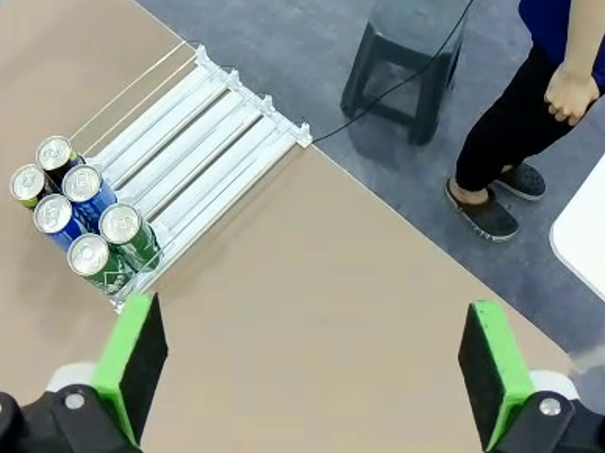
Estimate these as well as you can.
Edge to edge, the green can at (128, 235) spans 5.2 centimeters.
